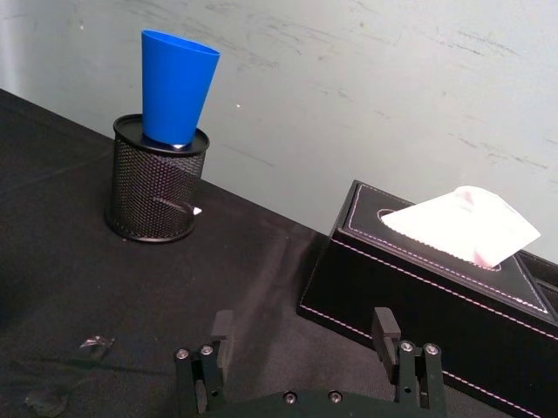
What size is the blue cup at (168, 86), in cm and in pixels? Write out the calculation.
Real size ≈ 9.2 cm
Endpoints: (153, 140), (182, 38)
Size in pixels = √((182 - 153)² + (140 - 38)²) = 106 px
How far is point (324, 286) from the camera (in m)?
0.291
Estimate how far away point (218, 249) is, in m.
0.354
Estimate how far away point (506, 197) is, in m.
0.596
